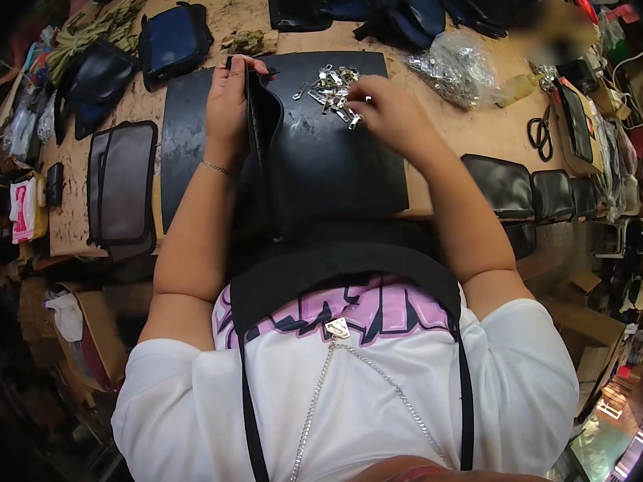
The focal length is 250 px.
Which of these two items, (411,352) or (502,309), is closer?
(411,352)

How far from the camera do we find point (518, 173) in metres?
0.396

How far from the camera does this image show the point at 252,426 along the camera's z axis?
14.0cm

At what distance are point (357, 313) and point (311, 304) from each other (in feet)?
0.139

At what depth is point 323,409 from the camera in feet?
0.519

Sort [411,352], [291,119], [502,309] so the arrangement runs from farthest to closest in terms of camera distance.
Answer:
[291,119], [502,309], [411,352]

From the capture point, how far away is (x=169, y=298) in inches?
10.23

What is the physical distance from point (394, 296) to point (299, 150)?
25.7 centimetres

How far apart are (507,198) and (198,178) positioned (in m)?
0.538

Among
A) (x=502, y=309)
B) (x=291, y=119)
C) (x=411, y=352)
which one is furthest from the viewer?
(x=291, y=119)

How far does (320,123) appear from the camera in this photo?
35.4 cm

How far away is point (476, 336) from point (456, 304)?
0.039 m

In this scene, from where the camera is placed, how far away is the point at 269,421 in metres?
0.143

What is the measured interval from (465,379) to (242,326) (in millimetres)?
200

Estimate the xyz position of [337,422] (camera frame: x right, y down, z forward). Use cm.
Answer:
(1.0, 13.6, 14.8)

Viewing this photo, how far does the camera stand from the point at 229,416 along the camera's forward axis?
0.139m

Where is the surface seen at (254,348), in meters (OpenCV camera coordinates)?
(-0.056, 0.088, 0.186)

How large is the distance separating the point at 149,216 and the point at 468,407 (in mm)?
511

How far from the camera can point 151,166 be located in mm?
358

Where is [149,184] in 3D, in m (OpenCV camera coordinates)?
(-0.313, -0.099, 0.359)

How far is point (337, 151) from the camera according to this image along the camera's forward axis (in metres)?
0.364

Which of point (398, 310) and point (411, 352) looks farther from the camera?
point (398, 310)

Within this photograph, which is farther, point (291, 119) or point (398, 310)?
point (291, 119)
